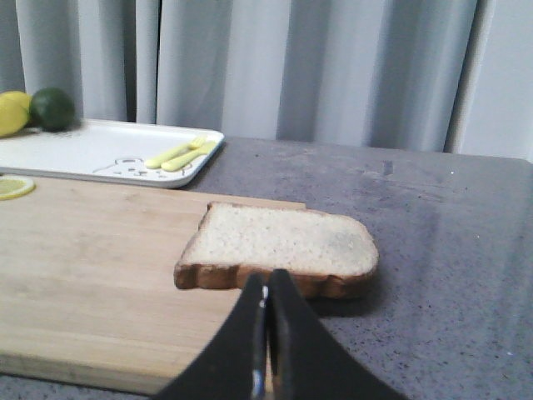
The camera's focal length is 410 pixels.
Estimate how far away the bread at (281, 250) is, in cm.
29.3
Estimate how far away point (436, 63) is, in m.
0.695
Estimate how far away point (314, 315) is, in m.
0.089
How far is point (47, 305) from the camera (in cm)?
24.9
